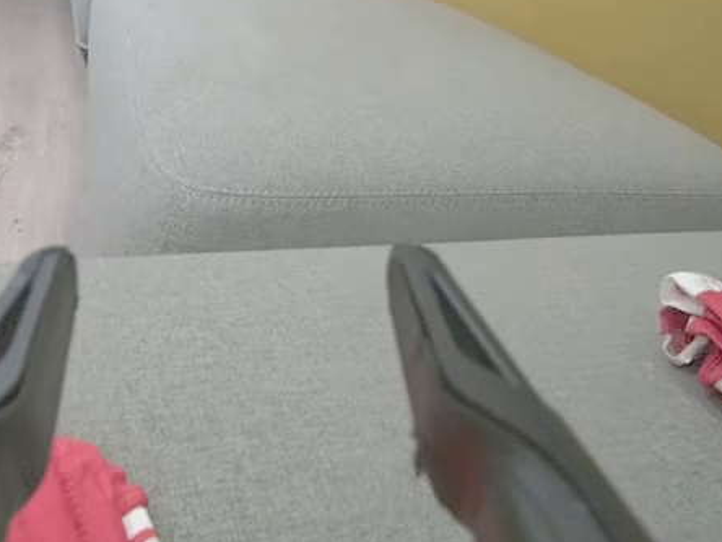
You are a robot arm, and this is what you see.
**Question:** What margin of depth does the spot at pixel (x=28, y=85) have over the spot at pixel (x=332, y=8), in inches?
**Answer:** 26.2in

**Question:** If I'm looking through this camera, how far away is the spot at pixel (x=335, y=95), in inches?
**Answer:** 26.9in

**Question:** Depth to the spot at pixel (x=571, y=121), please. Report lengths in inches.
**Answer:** 28.1in

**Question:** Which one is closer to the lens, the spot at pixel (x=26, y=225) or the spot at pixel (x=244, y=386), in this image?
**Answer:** the spot at pixel (x=244, y=386)

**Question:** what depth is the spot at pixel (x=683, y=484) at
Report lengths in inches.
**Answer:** 10.9in

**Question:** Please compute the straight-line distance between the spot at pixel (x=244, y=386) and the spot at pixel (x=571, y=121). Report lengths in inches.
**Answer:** 20.1in

